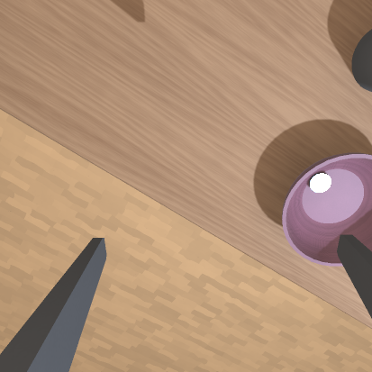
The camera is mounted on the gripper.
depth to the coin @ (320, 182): 0.271 metres
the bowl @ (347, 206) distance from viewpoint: 0.284 metres
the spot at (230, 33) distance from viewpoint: 0.236 metres
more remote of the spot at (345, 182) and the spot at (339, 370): the spot at (339, 370)
